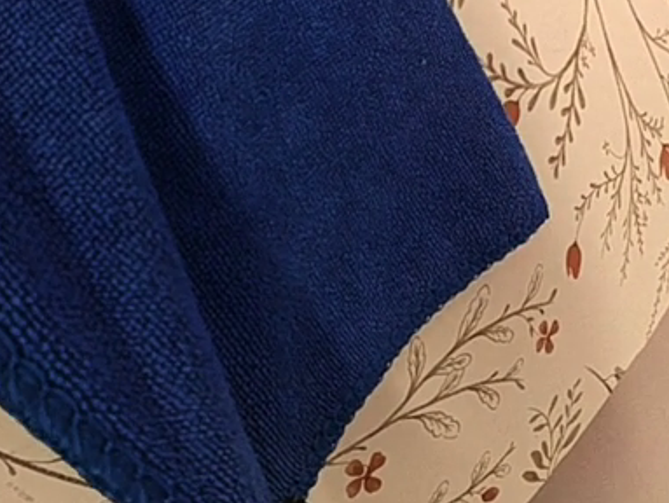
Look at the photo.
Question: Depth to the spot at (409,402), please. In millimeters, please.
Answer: 158 millimeters from the camera.

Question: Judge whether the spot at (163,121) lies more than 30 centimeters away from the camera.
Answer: No.

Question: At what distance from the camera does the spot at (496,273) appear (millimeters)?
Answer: Around 169 millimeters.

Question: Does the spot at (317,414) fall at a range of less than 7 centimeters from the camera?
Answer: No.

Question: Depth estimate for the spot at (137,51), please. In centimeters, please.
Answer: The spot at (137,51) sits about 10.3 centimeters away.

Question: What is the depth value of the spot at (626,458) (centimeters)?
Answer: It's 22.3 centimeters away.

